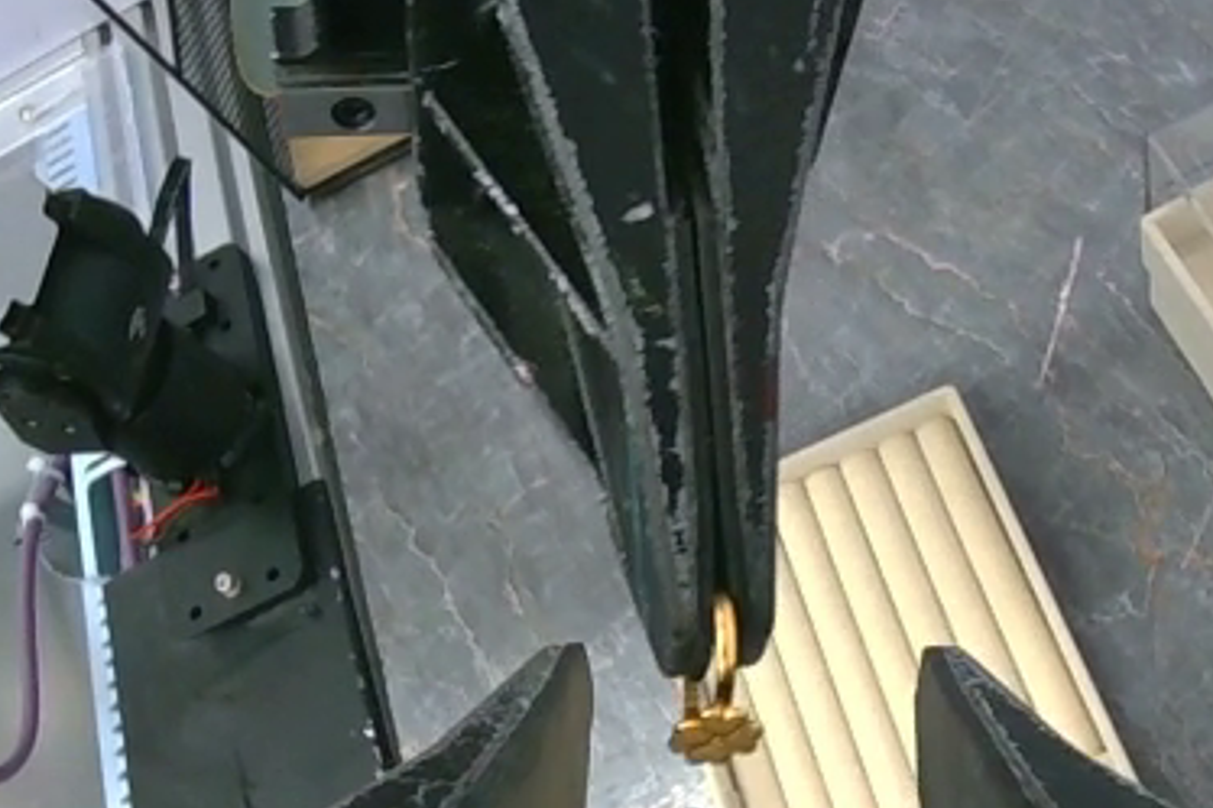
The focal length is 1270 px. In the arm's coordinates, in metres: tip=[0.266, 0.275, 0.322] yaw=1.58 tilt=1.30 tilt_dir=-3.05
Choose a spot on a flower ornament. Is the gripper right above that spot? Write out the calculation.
Flower ornament: at (715, 718)
Spot straight below the gripper: (753, 679)
Offset right in the image ~ -0.004 m
Offset up in the image ~ -0.005 m
Image right, in the arm's axes = (cos(yaw), sin(yaw)) = (cos(1.58), sin(1.58)) = (-0.009, 1.000)
Image up, in the arm's axes = (-sin(yaw), cos(yaw)) = (-1.000, -0.009)
Move = offset right * image right + offset up * image up = -0.004 * (-0.009, 1.000) + (-0.005) * (-1.000, -0.009) = (0.005, -0.004) m
New position = tip + move = (0.266, 0.275) + (0.005, -0.004) = (0.271, 0.271) m
Length of the move = sqrt(0.005**2 + (-0.004)**2) = 0.006 m
Lined up (within 0.02 m)? 0.006 < 0.02, so yes
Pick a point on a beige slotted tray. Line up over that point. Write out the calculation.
Beige slotted tray: at (945, 572)
Spot straight below the gripper: (753, 679)
Offset right in the image ~ -0.011 m, ignoring height (the point only appears right of the landing spot because of the viewpoint)
Offset up in the image ~ 0.121 m
Image right, in the arm's axes = (cos(yaw), sin(yaw)) = (cos(1.58), sin(1.58)) = (-0.009, 1.000)
Image up, in the arm's axes = (-sin(yaw), cos(yaw)) = (-1.000, -0.009)
Move = offset right * image right + offset up * image up = -0.011 * (-0.009, 1.000) + 0.121 * (-1.000, -0.009) = (-0.121, -0.012) m
New position = tip + move = (0.266, 0.275) + (-0.121, -0.012) = (0.145, 0.263) m
Length of the move = sqrt((-0.121)**2 + (-0.012)**2) = 0.122 m
Lined up before the move (within 0.02 m)? 0.122 >= 0.02, so no
